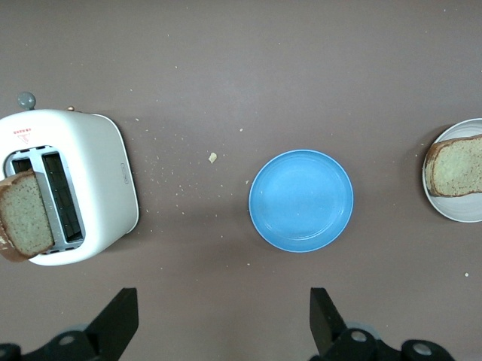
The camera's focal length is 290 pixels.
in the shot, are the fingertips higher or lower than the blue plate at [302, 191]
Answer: lower
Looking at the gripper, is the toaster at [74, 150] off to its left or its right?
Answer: left
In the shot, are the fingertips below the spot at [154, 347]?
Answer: no
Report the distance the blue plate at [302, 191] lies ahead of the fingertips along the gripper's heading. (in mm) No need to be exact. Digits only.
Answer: 403
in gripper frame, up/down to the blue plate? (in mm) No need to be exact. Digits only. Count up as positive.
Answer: 12
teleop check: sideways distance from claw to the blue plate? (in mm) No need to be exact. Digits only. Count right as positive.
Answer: 123
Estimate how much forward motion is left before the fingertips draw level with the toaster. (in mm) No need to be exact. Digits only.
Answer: 238
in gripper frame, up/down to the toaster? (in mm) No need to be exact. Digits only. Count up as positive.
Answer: 87
